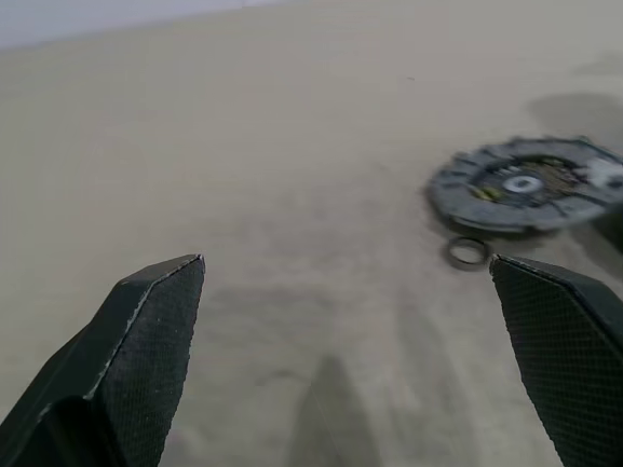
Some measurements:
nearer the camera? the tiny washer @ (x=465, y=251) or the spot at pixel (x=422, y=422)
spot at pixel (x=422, y=422)

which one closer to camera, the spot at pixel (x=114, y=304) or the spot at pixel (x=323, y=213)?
spot at pixel (x=114, y=304)

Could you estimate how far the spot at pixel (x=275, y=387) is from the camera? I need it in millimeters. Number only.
152

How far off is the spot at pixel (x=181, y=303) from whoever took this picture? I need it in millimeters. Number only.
89

